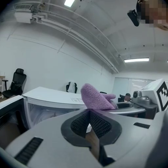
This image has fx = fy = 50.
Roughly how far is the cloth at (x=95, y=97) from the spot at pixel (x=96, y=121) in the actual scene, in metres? I'd say 0.048 m.
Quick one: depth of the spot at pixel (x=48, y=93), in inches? 11.0 in or so.
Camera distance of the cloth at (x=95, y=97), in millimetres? Estimated at 101 mm.
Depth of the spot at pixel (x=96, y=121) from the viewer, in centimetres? Around 7.4 cm.
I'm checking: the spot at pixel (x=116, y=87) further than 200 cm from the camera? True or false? True
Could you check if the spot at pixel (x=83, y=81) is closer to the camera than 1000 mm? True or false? False
